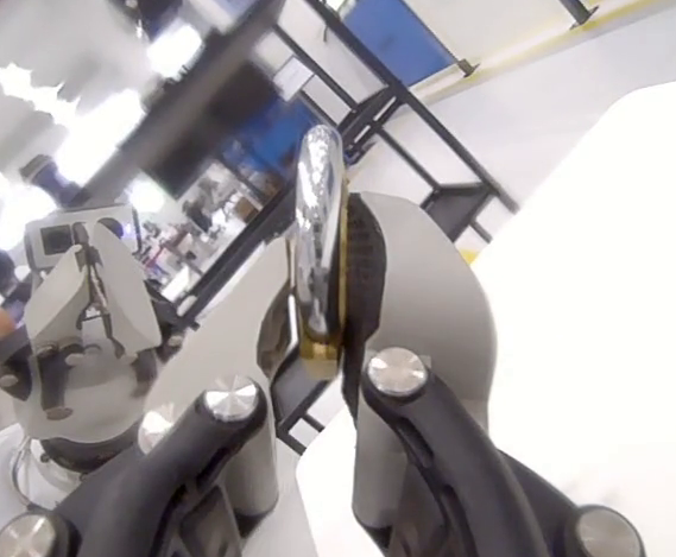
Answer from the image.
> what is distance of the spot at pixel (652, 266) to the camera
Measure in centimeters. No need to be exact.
It's roughly 43 cm from the lens.
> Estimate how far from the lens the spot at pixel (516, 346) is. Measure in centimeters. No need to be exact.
Somewhere near 50 cm.
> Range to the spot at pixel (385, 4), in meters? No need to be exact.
Somewhere near 3.55 m.
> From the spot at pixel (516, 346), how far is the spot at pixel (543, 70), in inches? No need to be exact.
I'd say 106 in.
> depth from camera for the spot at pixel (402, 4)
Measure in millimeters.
Estimated at 3454 mm.
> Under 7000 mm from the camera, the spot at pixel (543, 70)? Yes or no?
Yes.
